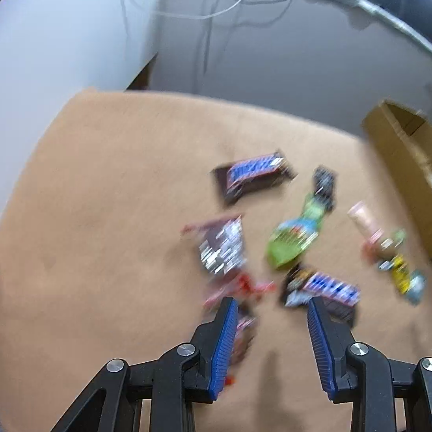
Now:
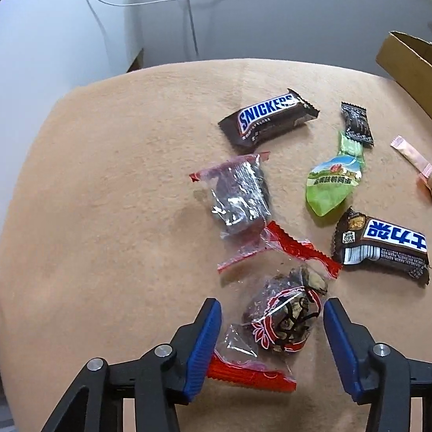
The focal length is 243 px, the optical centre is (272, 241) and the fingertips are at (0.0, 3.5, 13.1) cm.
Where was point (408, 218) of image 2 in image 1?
[348, 274]
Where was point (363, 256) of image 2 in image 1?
[301, 301]
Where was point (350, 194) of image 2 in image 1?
[303, 251]
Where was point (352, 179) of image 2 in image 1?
[308, 239]
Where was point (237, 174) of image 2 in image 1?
[222, 231]
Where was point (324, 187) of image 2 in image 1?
[284, 243]
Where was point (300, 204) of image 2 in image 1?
[261, 254]
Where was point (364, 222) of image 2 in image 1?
[309, 275]
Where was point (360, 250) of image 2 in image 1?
[300, 296]
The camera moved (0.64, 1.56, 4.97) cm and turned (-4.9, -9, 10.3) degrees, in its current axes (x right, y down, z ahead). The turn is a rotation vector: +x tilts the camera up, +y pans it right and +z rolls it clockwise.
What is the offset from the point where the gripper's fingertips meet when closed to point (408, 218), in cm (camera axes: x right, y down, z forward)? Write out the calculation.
In image 1: (348, 274)
Lens distortion: too large to triangulate
Estimated depth ≈ 17.6 cm
Right of the camera ≈ 11.1 cm
Down from the camera ≈ -1.9 cm
Offset = (right, down, depth) − fingertips = (11.1, -1.9, 17.6) − (0.0, 3.5, 13.1) = (11.1, -5.4, 4.5) cm
Between the fingers? no
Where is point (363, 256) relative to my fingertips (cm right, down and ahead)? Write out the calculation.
In image 1: (301, 301)
Lens distortion: too large to triangulate
Estimated depth ≈ 14.3 cm
Right of the camera ≈ 5.6 cm
Down from the camera ≈ 0.9 cm
Offset = (right, down, depth) − fingertips = (5.6, 0.9, 14.3) − (0.0, 3.5, 13.1) = (5.6, -2.6, 1.2) cm
Between the fingers? no
